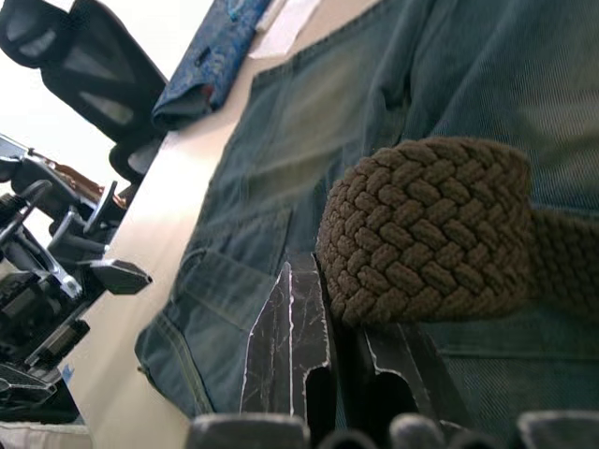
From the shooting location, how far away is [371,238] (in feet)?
0.218

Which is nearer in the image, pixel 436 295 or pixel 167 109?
pixel 436 295

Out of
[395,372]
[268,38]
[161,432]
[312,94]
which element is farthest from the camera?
[268,38]

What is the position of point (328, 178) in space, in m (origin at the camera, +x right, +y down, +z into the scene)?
(0.020, -0.032, 0.268)

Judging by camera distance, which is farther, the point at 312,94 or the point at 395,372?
the point at 312,94

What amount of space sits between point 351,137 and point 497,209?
0.715 feet

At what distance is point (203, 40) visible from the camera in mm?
654

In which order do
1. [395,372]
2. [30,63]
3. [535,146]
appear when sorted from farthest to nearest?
1. [30,63]
2. [535,146]
3. [395,372]

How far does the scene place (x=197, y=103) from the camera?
60.0cm

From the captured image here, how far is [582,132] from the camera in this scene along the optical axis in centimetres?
15.7

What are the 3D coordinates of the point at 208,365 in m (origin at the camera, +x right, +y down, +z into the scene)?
(-0.066, 0.102, 0.262)

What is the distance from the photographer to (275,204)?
31.3 centimetres

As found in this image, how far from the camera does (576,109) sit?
0.163 metres

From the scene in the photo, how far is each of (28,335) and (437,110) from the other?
28.7 centimetres

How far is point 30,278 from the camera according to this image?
234 mm

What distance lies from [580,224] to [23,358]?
28.1 cm

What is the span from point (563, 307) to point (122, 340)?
17.44 inches

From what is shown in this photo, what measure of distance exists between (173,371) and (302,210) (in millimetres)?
158

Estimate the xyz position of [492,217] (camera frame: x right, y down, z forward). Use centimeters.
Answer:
(3.4, -0.1, 6.5)

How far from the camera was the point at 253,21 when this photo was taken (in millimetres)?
588

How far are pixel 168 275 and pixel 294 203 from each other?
20.0 cm

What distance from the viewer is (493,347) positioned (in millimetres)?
145

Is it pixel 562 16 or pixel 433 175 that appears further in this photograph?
pixel 562 16
